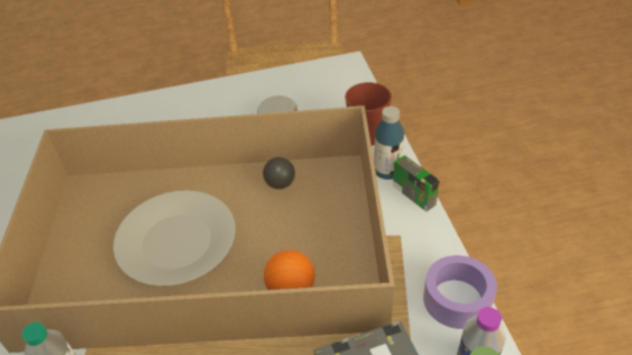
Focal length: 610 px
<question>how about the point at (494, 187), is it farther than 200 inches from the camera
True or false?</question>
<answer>False.</answer>
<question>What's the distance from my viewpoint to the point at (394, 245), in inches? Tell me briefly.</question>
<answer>41.2 inches, roughly.</answer>
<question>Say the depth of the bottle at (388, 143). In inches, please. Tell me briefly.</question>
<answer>Estimated at 43.1 inches.</answer>
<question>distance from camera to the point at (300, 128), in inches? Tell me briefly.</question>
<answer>The camera is 45.3 inches from the point at (300, 128).</answer>
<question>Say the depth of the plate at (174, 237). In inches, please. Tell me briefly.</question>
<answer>Roughly 42.2 inches from the viewpoint.</answer>
